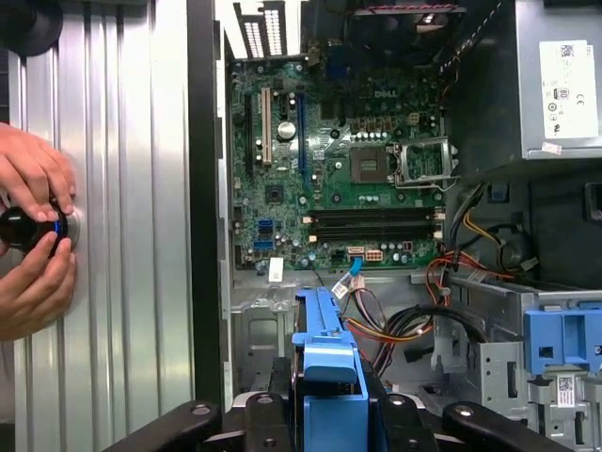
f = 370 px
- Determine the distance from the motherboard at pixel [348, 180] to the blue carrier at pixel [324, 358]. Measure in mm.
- 331 mm
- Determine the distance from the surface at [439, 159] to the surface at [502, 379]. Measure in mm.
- 247 mm
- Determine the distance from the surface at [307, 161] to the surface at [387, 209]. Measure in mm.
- 108 mm
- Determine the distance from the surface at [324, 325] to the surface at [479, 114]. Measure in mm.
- 298 mm
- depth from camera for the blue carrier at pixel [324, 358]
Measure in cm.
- 12.2 cm
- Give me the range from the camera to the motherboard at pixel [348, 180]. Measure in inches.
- 17.1 in
